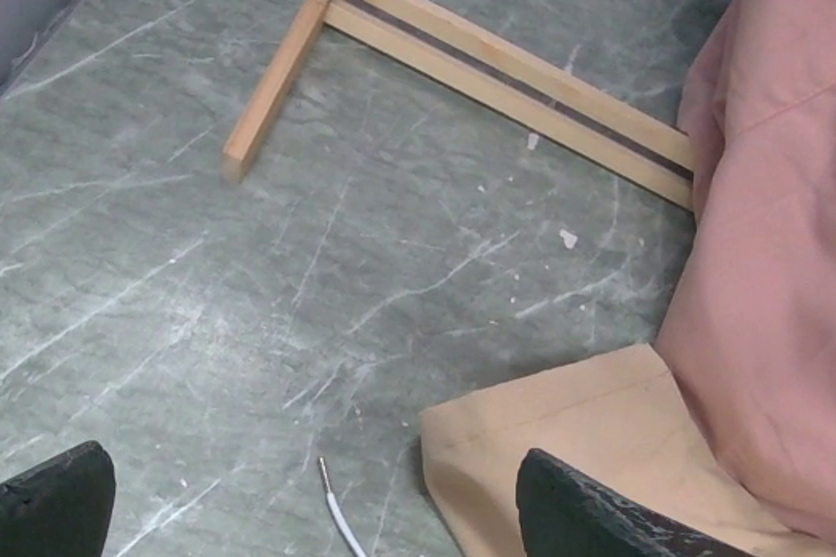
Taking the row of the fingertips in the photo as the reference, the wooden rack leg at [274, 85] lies above it.
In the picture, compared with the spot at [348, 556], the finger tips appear higher.
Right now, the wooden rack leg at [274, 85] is 30.2 cm from the gripper tips.
